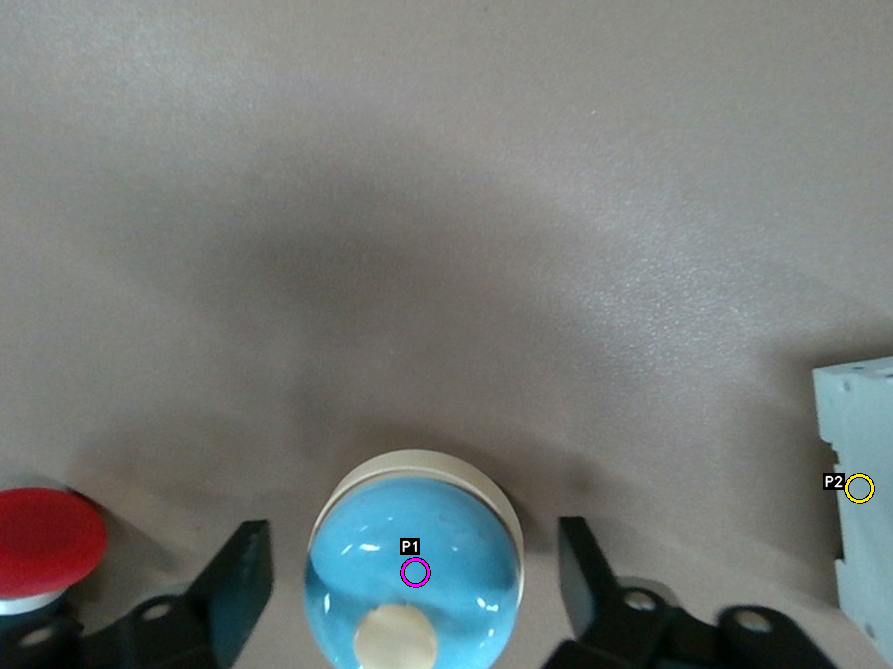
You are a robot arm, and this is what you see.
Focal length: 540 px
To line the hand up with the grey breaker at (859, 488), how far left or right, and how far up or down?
right 4.5 inches / up 1.0 inches
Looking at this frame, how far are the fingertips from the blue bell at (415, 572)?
1.3 inches
